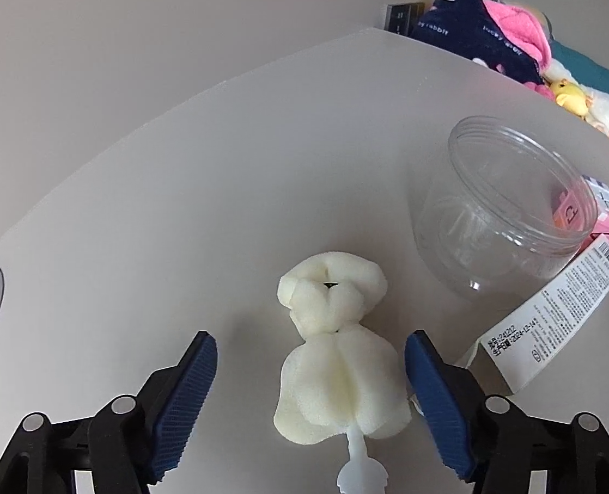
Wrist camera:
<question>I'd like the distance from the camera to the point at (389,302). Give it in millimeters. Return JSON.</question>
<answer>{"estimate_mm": 147}</answer>
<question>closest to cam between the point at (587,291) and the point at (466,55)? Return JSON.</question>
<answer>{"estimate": "point at (587,291)"}</answer>
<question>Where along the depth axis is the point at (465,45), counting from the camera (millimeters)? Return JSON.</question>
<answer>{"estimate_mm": 461}</answer>
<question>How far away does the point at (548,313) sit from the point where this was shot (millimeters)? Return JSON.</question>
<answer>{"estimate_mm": 114}</answer>
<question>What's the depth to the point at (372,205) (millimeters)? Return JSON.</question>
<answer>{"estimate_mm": 186}</answer>
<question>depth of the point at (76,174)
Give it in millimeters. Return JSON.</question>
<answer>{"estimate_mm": 198}</answer>
